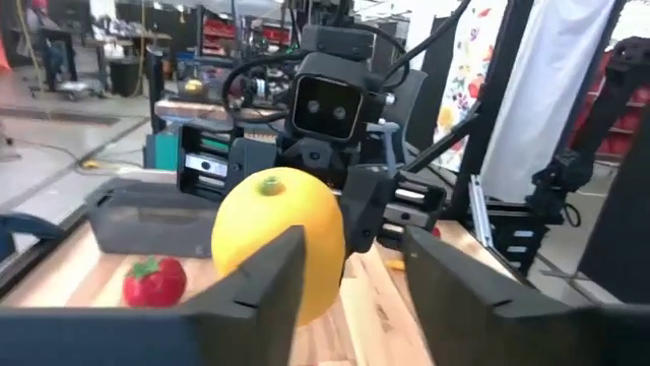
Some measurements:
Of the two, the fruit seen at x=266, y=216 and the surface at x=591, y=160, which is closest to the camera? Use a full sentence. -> In the comparison between the fruit seen at x=266, y=216 and the surface at x=591, y=160, the closer to the camera is the fruit seen at x=266, y=216.
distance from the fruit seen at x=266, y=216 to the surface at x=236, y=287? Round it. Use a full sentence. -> Between the fruit seen at x=266, y=216 and the surface at x=236, y=287, the distance is 5 cm.
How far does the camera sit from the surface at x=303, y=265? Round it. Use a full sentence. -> The photo places the surface at x=303, y=265 at a depth of 10 cm.
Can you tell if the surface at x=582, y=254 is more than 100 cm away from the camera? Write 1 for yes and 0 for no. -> 1
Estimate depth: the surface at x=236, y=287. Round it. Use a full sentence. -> The surface at x=236, y=287 appears at a camera distance of 6 cm.
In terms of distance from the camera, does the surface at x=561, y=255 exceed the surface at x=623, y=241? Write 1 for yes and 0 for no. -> 1
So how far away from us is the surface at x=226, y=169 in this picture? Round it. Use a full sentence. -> The surface at x=226, y=169 lies at roughly 21 cm from the camera.
